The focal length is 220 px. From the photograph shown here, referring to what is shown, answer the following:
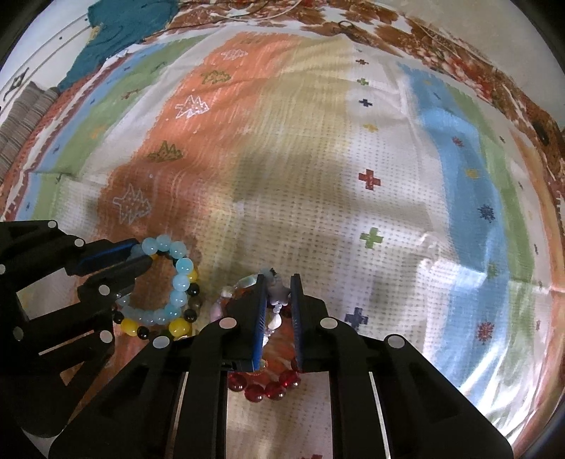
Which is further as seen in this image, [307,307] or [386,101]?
[386,101]

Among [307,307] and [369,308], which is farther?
[369,308]

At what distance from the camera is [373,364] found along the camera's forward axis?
0.063 m

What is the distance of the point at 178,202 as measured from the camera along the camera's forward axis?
0.156 meters

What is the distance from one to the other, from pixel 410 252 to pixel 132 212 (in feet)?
0.728

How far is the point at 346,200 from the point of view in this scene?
15.5 cm

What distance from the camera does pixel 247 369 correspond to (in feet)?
0.213

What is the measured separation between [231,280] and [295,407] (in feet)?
0.323

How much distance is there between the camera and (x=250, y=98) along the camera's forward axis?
206mm

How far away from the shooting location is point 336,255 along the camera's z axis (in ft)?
0.468

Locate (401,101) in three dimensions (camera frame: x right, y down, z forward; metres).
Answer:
(0.157, -0.170, 0.217)

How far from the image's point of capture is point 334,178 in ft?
0.547

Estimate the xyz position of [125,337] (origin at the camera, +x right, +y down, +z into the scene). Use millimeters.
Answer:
(-121, 82, 121)

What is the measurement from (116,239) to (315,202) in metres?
0.169

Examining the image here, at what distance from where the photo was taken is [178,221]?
0.154 m

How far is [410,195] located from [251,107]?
0.581ft

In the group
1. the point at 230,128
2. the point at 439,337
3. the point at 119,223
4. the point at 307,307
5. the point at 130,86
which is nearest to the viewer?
the point at 307,307
